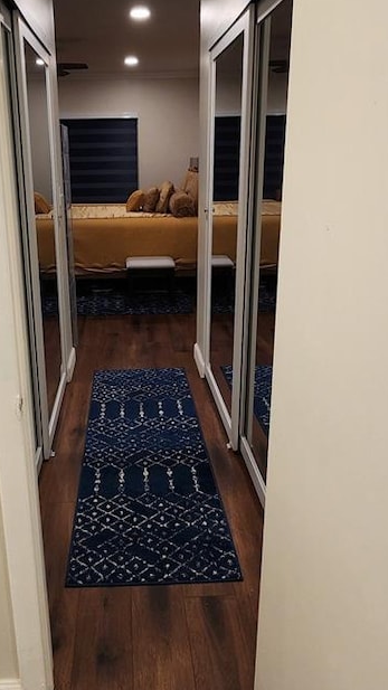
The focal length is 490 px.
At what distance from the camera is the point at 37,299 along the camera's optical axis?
2.28m

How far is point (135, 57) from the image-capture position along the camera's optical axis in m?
5.88

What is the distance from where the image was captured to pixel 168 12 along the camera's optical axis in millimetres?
3962

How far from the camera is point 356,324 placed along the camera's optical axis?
32.4 inches

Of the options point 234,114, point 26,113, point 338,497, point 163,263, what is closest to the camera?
point 338,497

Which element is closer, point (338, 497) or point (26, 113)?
point (338, 497)

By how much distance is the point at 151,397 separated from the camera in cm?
316

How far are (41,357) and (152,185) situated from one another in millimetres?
5714

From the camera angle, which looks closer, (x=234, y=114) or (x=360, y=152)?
(x=360, y=152)

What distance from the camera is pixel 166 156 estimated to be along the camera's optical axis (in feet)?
23.8

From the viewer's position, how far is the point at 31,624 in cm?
135

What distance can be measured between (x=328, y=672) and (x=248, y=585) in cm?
92

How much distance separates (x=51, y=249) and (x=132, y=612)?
2.71 metres

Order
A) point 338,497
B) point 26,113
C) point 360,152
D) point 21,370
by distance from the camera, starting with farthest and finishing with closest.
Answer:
point 26,113
point 21,370
point 338,497
point 360,152

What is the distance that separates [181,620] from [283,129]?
176 centimetres

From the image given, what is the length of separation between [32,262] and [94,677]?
154 cm

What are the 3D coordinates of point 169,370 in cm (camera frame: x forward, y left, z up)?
(350, 19, -15)

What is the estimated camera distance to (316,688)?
3.65ft

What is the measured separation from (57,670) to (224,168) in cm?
247

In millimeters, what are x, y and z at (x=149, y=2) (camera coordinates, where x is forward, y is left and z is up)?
(3654, 364, 2807)

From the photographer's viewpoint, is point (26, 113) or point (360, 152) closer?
point (360, 152)

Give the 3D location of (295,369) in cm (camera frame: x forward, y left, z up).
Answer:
(107, -21, -4)

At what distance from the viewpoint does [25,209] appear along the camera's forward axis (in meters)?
1.91
